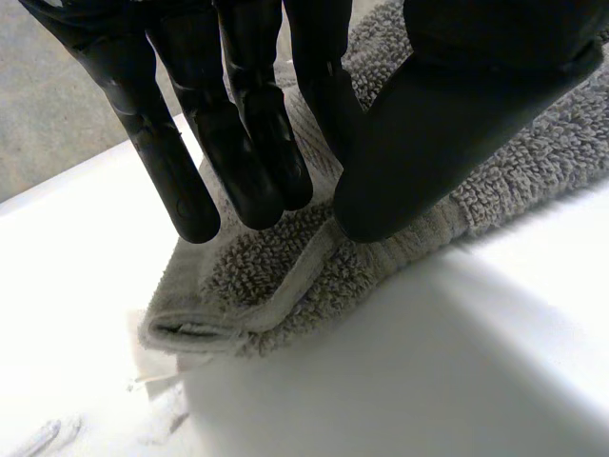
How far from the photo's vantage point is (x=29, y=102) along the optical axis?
0.54 meters

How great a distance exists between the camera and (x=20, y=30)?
50.7 cm

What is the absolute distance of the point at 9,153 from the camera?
0.56 m

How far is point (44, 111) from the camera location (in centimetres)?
55.2

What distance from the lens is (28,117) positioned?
54.8 centimetres

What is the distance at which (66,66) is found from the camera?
0.54m

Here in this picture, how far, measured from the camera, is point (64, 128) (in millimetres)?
568

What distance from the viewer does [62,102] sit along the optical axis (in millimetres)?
555
